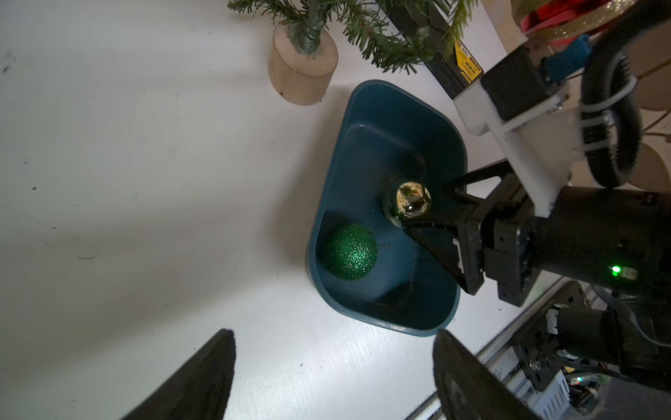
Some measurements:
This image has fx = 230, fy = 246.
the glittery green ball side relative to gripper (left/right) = right
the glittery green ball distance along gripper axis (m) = 0.12
